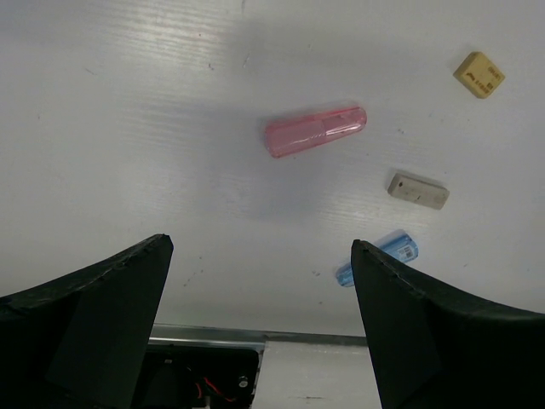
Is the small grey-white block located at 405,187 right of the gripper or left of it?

right

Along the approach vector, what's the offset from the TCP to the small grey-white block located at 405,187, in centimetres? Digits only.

12

